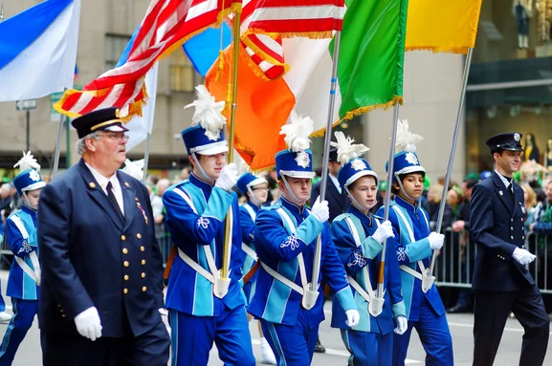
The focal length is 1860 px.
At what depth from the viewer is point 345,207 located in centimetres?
2074

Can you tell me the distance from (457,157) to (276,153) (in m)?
23.6

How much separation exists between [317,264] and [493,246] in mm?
2328

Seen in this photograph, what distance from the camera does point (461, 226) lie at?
83.1 feet

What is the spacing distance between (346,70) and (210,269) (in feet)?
9.43

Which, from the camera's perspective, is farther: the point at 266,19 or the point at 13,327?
the point at 13,327

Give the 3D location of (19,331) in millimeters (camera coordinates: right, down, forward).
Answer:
(-2265, 1310, 16461)

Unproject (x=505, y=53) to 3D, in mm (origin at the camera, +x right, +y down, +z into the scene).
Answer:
(4530, -2567, 36763)

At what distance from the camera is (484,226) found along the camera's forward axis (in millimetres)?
14652

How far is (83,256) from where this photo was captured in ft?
32.2

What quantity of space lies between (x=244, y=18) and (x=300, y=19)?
7.64 ft

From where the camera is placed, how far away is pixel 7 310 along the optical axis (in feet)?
87.8

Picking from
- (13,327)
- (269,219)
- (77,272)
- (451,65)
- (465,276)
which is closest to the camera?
(77,272)

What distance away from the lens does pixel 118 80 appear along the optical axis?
1341cm

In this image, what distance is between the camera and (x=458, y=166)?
121ft

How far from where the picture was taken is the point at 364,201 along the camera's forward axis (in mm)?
13444

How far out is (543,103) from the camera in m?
35.1

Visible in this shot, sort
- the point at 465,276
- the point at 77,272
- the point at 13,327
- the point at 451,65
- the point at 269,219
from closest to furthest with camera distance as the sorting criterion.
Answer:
the point at 77,272 → the point at 269,219 → the point at 13,327 → the point at 465,276 → the point at 451,65

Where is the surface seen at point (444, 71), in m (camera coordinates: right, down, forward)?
(3.39, -2.26, 37.55)

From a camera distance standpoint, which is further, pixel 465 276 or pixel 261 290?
pixel 465 276

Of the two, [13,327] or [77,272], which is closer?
[77,272]

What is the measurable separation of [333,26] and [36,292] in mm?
5268

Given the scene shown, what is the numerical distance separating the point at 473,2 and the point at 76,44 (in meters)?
3.54
